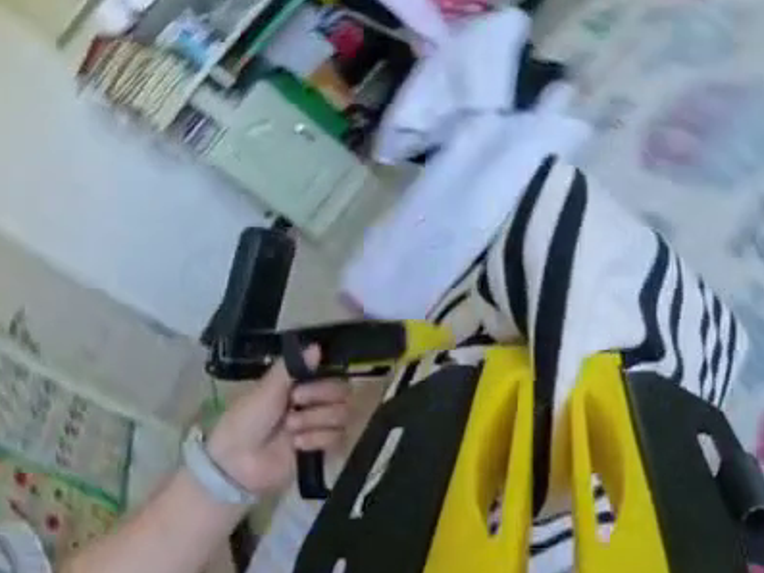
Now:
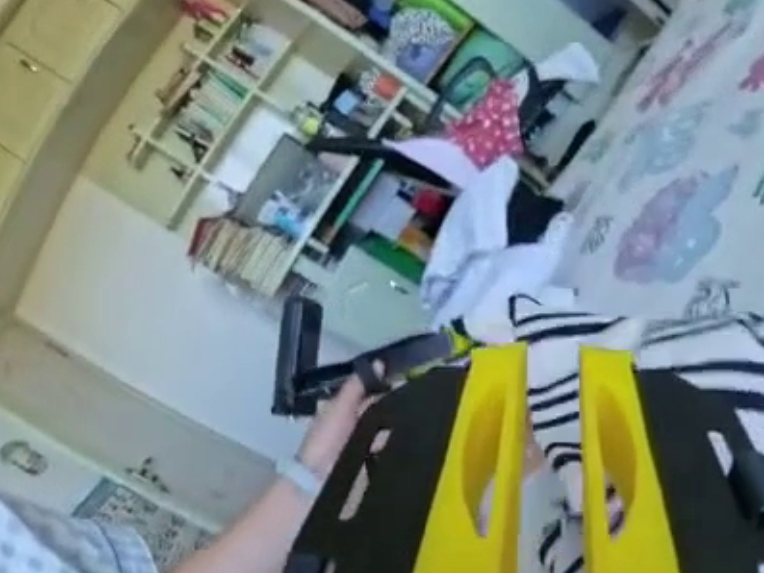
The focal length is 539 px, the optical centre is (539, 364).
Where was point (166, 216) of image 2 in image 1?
[56, 32]
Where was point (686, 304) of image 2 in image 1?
[744, 220]
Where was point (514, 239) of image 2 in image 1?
[519, 104]
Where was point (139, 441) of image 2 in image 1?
[8, 292]
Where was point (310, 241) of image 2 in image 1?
[215, 71]
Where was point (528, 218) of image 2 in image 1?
[526, 81]
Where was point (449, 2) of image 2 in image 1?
out of view
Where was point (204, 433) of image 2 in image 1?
[77, 277]
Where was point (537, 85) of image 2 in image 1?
out of view
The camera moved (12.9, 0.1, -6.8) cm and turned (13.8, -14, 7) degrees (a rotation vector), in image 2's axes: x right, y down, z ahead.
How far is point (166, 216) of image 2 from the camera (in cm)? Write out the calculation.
Match in image 1: (56, 32)
Lens distortion: too large to triangulate
Depth ~ 221.8 cm
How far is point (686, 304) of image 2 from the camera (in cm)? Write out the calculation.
Match in image 1: (744, 220)
Lens distortion: too large to triangulate
Depth ~ 44.0 cm
